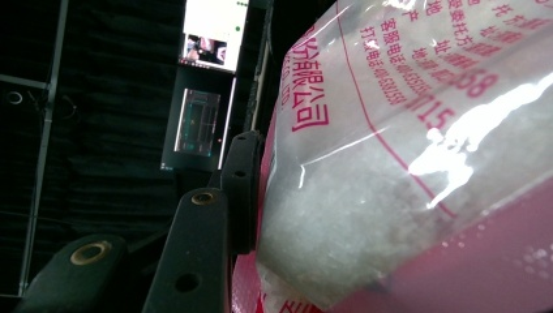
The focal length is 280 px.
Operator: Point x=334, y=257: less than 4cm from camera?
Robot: no
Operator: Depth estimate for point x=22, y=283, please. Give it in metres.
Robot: around 2.201m
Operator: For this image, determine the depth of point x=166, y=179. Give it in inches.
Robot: around 86.0in
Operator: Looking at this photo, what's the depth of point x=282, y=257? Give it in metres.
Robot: around 0.081m
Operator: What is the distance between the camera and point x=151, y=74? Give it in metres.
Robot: around 2.086m
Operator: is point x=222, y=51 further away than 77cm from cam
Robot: yes
